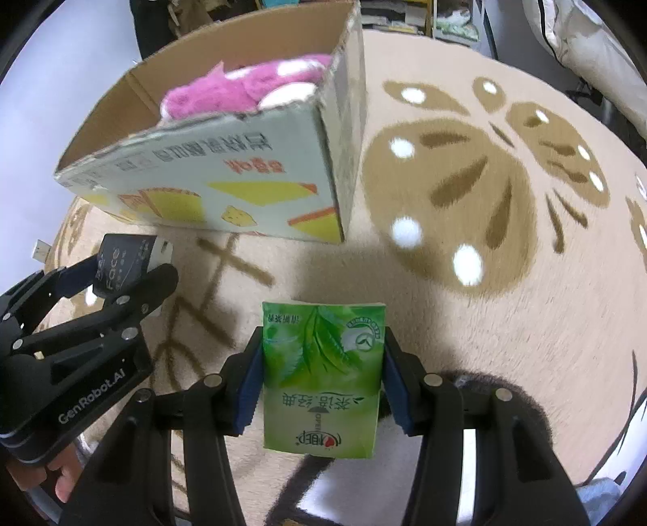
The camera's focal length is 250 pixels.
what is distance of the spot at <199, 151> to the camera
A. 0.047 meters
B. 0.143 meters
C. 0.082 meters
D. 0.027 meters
C
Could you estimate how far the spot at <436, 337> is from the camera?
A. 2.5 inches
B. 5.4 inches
B
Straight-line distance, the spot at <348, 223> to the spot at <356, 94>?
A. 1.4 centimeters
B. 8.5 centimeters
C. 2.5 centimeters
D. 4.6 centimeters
B
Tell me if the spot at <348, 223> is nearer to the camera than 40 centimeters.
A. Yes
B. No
A
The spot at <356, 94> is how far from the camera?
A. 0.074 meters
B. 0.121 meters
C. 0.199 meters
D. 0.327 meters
B
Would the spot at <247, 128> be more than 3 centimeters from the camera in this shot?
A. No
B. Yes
B
